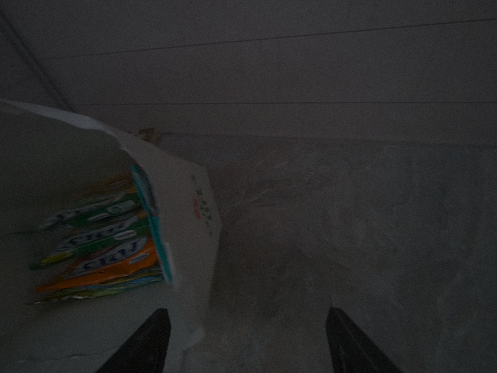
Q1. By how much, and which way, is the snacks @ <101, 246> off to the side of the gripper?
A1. 16.9 cm left.

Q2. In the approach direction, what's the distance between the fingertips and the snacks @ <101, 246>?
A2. Approximately 13.9 cm.

